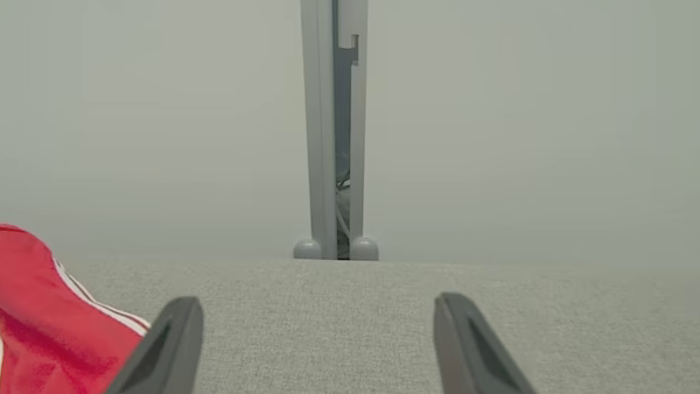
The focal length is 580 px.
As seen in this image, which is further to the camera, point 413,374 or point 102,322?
point 413,374

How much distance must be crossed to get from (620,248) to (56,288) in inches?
27.91

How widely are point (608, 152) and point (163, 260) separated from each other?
539mm

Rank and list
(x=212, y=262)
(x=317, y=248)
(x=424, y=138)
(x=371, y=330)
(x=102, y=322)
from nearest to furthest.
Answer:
(x=102, y=322) < (x=371, y=330) < (x=212, y=262) < (x=424, y=138) < (x=317, y=248)

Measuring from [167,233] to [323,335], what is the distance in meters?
0.482

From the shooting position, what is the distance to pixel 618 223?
29.88 inches

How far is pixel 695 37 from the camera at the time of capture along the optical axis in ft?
2.196

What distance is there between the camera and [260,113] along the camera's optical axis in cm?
71.9

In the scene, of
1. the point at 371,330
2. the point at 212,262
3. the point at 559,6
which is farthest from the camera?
the point at 559,6

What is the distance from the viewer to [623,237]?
0.765 metres

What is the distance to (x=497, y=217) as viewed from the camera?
0.765 meters

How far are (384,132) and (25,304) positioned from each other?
1.765 ft

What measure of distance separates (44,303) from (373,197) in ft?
1.805

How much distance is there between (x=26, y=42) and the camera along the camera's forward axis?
0.691 meters

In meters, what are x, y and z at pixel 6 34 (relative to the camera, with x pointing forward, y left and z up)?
(0.689, 0.416, 0.197)

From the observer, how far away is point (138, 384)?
0.080 metres

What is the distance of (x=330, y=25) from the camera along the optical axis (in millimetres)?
690

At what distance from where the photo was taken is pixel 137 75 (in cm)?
70.3

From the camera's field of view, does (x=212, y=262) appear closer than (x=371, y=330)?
No

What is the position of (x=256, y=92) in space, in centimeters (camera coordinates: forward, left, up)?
(70.9, 11.6, 12.5)

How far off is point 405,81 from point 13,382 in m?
0.568

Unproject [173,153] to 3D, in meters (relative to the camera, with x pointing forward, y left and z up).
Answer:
(0.739, 0.230, 0.056)
